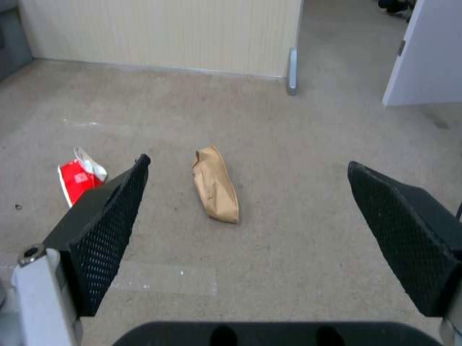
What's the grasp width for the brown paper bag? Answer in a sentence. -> The width across the brown paper bag works out to 81 mm.
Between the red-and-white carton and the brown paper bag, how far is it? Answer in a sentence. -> From the brown paper bag to the red-and-white carton it is 348 mm.
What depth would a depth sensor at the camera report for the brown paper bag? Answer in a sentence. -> In this image, the depth of the brown paper bag is roughly 554 mm.
